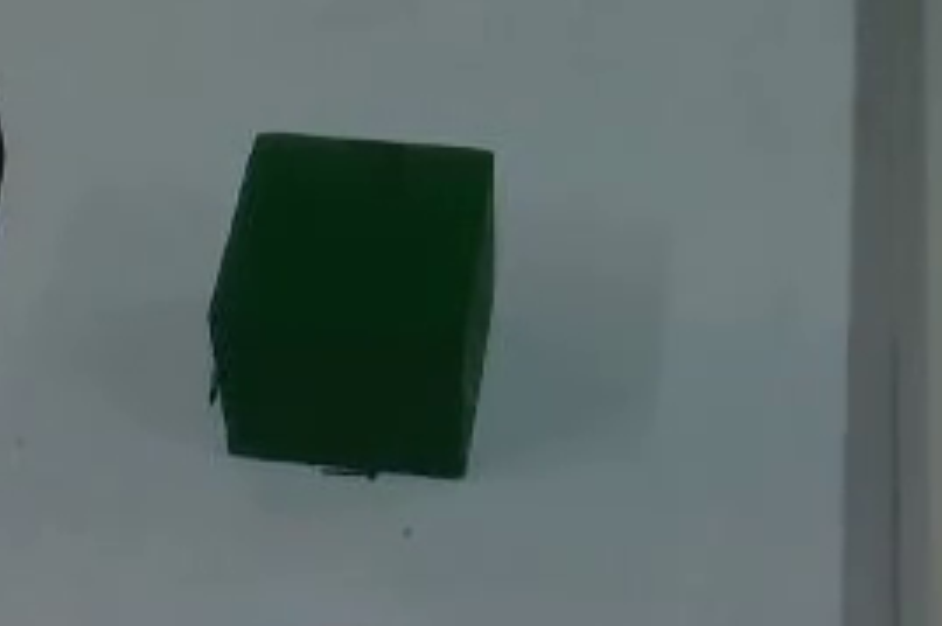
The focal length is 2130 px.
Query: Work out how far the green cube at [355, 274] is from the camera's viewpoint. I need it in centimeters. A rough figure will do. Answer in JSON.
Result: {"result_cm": 40}
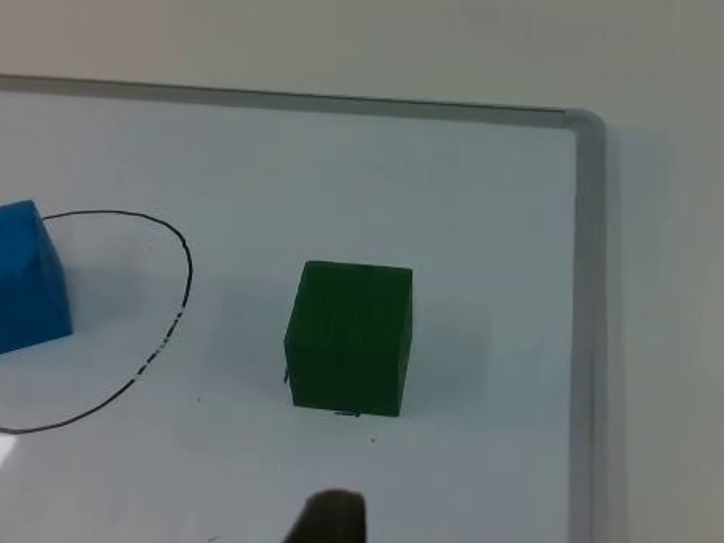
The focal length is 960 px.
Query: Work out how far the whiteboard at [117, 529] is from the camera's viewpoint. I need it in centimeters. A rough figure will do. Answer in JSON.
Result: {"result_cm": 40}
